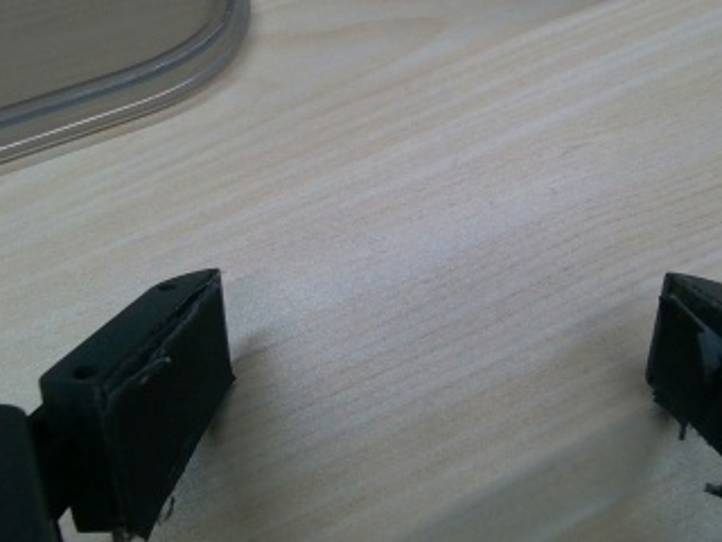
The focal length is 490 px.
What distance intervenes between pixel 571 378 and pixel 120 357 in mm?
81

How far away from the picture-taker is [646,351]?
0.098m

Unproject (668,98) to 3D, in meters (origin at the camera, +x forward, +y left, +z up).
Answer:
(0.129, -0.085, 0.048)

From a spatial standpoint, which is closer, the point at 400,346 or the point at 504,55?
the point at 400,346

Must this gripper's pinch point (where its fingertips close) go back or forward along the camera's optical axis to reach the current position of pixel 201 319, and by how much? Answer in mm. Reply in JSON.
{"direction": "back", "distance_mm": 31}

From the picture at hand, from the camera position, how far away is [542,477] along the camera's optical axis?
89 mm

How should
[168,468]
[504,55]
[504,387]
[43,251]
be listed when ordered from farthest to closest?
1. [504,55]
2. [43,251]
3. [504,387]
4. [168,468]

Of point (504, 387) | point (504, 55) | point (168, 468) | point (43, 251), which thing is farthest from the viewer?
point (504, 55)

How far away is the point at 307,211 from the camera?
120 millimetres

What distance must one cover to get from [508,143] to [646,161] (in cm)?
3.5

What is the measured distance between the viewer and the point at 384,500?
0.294ft

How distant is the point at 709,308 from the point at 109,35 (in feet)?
0.558

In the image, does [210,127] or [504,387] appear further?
[210,127]

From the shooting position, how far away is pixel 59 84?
143mm

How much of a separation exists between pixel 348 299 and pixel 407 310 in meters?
0.013

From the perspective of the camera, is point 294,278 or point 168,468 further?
point 294,278

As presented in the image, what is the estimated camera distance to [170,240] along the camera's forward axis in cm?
11.9

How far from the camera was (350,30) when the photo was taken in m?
0.149

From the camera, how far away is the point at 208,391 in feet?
0.276

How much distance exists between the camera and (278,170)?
0.126 metres

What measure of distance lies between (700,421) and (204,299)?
8.1 cm

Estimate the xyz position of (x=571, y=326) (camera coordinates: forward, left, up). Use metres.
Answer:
(0.102, -0.045, -0.012)

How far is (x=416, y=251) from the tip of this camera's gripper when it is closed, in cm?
1.3

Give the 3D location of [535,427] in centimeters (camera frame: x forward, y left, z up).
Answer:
(9.3, -3.4, -3.1)

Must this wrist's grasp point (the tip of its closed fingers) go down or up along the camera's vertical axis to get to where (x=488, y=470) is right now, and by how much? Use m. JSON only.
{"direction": "down", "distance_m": 0.030}

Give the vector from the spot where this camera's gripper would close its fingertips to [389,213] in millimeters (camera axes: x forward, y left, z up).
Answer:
(5, 11, 21)
